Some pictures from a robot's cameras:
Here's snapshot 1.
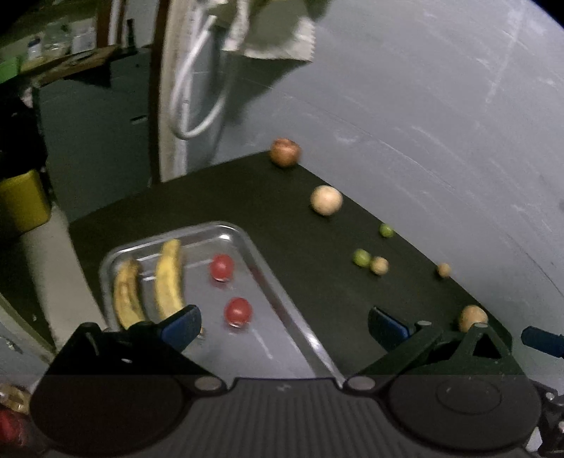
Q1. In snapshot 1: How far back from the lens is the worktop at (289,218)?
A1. 43.1 centimetres.

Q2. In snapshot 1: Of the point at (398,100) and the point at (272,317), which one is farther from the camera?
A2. The point at (398,100).

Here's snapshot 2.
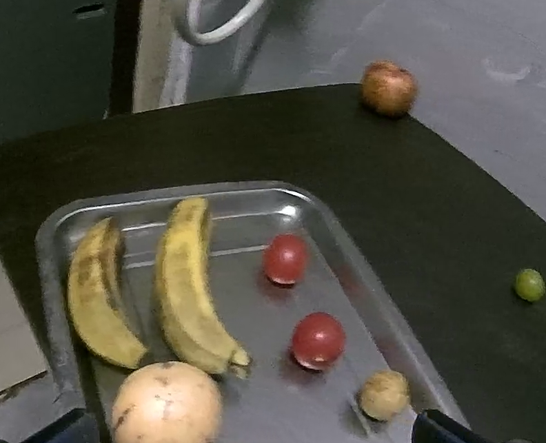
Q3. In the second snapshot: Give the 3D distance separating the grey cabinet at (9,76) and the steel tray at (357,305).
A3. 94.2 centimetres.

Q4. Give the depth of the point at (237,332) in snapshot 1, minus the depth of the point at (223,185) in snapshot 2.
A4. -9.1 centimetres.

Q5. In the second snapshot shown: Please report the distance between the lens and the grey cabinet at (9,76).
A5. 94.7 centimetres.

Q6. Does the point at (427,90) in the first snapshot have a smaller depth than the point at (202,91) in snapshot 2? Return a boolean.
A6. True

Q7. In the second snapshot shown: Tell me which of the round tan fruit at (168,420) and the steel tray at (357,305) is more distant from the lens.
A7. The steel tray.

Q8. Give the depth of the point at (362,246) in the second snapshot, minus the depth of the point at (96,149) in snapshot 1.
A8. -38.2 centimetres.

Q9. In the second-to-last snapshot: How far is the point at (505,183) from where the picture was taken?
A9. 30.0 centimetres.

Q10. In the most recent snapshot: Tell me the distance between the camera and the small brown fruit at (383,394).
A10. 25.4 centimetres.

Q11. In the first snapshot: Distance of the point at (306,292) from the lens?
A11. 33.8 centimetres.

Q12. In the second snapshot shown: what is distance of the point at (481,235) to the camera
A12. 43.7 centimetres.

